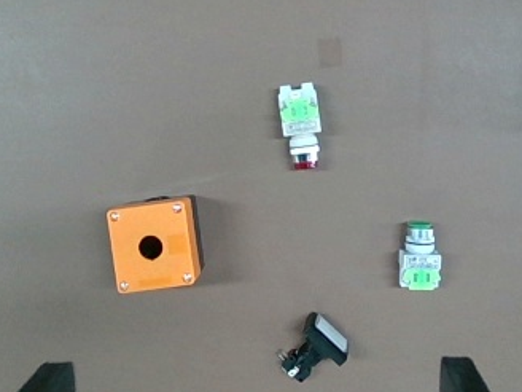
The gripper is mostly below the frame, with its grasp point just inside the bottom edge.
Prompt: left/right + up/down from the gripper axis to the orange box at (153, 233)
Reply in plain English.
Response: The alignment correction needed for the orange box at (153, 233) in the gripper frame is 12 cm left and 6 cm down.

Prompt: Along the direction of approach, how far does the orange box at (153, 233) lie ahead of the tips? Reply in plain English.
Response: Ignoring sideways offset, the orange box is ahead of the fingertips along the gripper's pointing direction by 39 cm.

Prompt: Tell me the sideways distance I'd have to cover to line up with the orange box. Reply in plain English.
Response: Compared with the fingertips, the orange box sits off to the side by 12 cm left.

